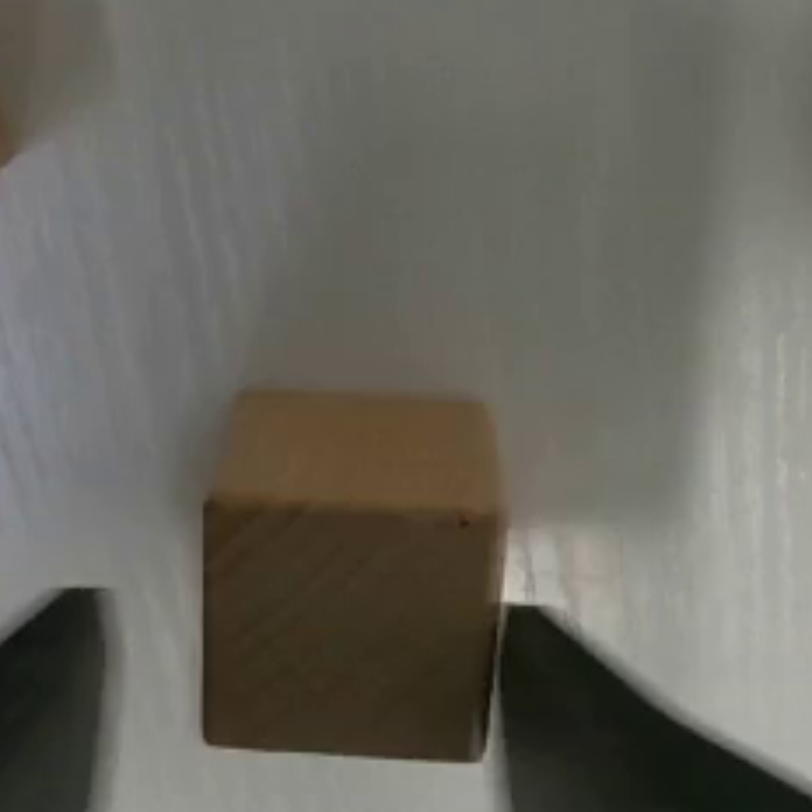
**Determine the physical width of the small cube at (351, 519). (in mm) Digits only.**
29

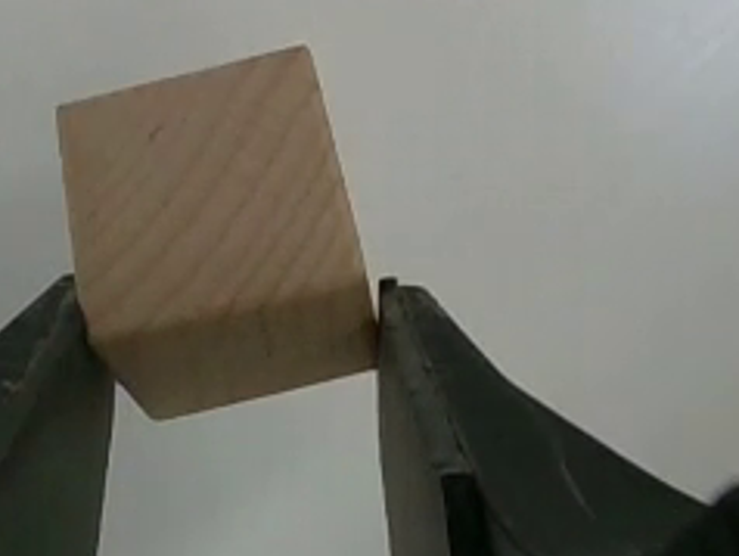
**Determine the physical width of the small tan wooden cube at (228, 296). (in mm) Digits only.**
29

